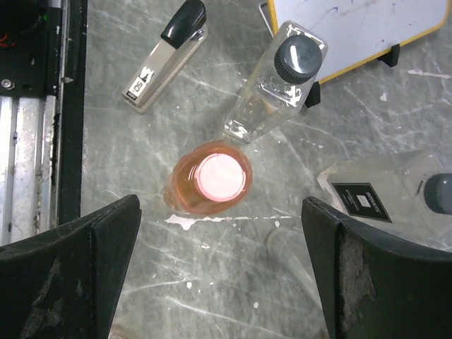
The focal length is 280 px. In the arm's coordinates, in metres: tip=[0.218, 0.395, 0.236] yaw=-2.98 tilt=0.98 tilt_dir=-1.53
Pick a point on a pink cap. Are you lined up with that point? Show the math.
Pink cap: pixel (220, 176)
Going straight down, the gripper lands at: (220, 197)
Gap right in the picture ≈ 0.000 m
Gap up in the picture ≈ 0.013 m
Picture right, in the arm's axes = (cos(yaw), sin(yaw)) = (cos(-2.98), sin(-2.98)) = (-0.987, -0.161)
Picture up, in the arm's axes = (-sin(yaw), cos(yaw)) = (0.161, -0.987)
Move = gap right × picture right + gap up × picture up = 0.000 × (-0.987, -0.161) + 0.013 × (0.161, -0.987) = (0.002, -0.013) m
Target = tip + move = (0.218, 0.395) + (0.002, -0.013) = (0.220, 0.382) m
Length of the move = √(0.002² + (-0.013)²) = 0.013 m
Lined up (within 0.02 m)? 0.013 < 0.02, so yes
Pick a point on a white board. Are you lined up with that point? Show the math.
White board: pixel (360, 30)
Going straight down, the gripper lands at: (220, 197)
Gap right in the picture ≈ 0.208 m
Gap up in the picture ≈ 0.222 m
Picture right, in the arm's axes = (cos(yaw), sin(yaw)) = (cos(-2.98), sin(-2.98)) = (-0.987, -0.161)
Picture up, in the arm's axes = (-sin(yaw), cos(yaw)) = (0.161, -0.987)
Move = gap right × picture right + gap up × picture up = 0.208 × (-0.987, -0.161) + 0.222 × (0.161, -0.987) = (-0.170, -0.253) m
Target = tip + move = (0.218, 0.395) + (-0.170, -0.253) = (0.048, 0.142) m
Length of the move = √((-0.170)² + (-0.253)²) = 0.305 m
Lined up (within 0.02 m)? 0.305 ≥ 0.02, so no
